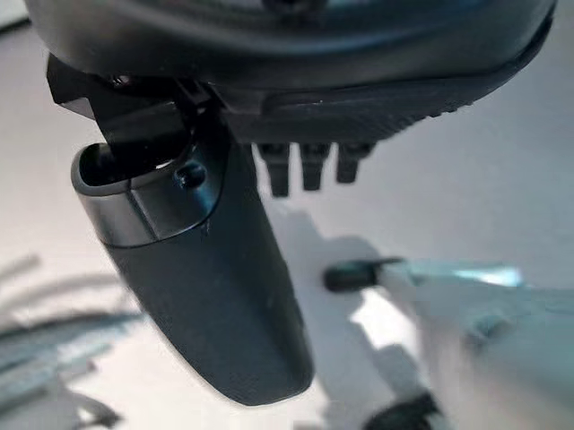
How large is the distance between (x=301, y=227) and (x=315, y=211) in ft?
0.155

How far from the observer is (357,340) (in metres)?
0.557

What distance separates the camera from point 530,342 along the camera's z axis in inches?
7.33

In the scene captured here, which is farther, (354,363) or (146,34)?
(354,363)

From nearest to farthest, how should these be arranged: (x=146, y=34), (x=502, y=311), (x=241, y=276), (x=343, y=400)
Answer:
(x=146, y=34)
(x=241, y=276)
(x=502, y=311)
(x=343, y=400)

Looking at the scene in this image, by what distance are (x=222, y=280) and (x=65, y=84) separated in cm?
5.2

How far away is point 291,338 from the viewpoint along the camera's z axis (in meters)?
0.081

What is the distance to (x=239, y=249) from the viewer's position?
0.224ft

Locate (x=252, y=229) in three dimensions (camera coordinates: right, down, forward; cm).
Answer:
(-0.9, 0.2, 7.1)

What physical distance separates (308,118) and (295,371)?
79mm

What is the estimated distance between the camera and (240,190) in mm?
67

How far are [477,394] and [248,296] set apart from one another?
22.1 centimetres

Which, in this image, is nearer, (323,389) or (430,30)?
(430,30)

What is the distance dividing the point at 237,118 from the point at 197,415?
66.3cm

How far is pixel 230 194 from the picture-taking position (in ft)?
0.210

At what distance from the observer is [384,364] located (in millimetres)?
547

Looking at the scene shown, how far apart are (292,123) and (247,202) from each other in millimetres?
23

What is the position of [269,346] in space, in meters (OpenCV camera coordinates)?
(-0.005, 0.037, 0.082)

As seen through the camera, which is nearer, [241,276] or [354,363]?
[241,276]

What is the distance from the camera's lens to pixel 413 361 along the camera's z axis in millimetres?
547

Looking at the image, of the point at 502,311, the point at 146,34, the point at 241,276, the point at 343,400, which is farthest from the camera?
the point at 343,400

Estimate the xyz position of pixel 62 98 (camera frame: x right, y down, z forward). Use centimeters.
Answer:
(-4.4, -2.5, 5.3)

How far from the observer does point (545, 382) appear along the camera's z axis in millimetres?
155
